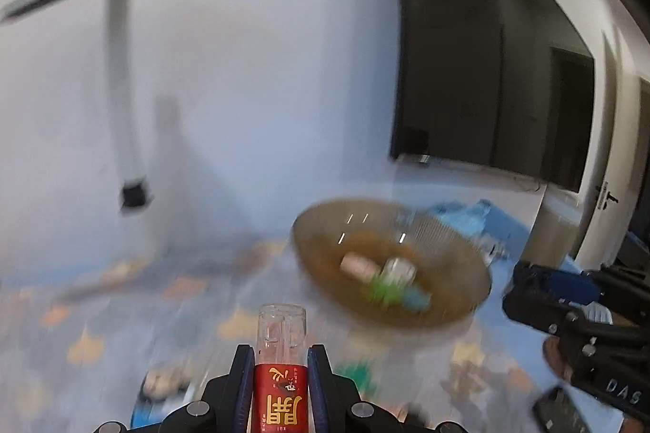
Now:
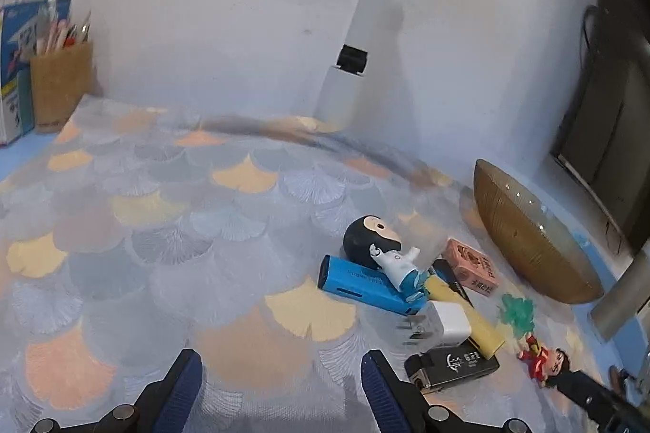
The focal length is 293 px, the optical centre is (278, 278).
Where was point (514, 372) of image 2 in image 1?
out of view
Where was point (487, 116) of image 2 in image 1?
[310, 152]
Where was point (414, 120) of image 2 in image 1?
[233, 198]
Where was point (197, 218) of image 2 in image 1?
[60, 399]
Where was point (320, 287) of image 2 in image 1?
out of view
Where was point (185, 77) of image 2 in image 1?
[37, 247]
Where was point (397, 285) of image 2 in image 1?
hidden
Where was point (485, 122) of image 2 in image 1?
[311, 159]
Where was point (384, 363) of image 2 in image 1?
on the gripper
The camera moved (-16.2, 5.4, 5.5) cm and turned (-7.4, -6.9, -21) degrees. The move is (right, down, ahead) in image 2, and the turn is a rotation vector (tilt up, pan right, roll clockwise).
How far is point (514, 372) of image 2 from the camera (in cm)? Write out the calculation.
In image 1: out of view, so can't triangulate
Depth ≈ 16.7 cm
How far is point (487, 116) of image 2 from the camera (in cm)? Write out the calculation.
In image 1: (310, 152)
Lens distortion: too large to triangulate
Depth ≈ 32.5 cm
